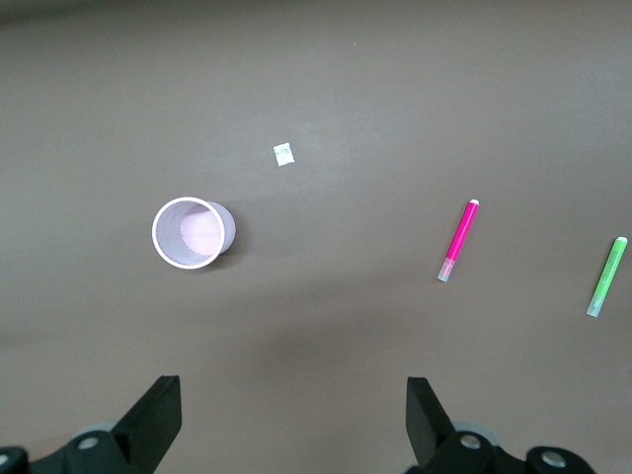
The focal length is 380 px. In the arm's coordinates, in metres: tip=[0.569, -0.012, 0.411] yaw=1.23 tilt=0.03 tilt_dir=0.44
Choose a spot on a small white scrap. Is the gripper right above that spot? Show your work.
Small white scrap: at (281, 150)
Going straight down, the gripper lands at: (305, 252)
Gap right in the image ≈ -0.031 m
Gap up in the image ≈ 0.150 m
Image right, in the arm's axes = (cos(yaw), sin(yaw)) = (cos(1.23), sin(1.23)) = (0.334, 0.942)
Image up, in the arm's axes = (-sin(yaw), cos(yaw)) = (-0.942, 0.334)
Move = gap right × image right + gap up × image up = -0.031 × (0.334, 0.942) + 0.150 × (-0.942, 0.334) = (-0.152, 0.021) m
Target = tip + move = (0.569, -0.012) + (-0.152, 0.021) = (0.417, 0.009) m
Distance to move = √((-0.152)² + 0.021²) = 0.153 m
Lined up (within 0.02 m)? 0.153 ≥ 0.02, so no
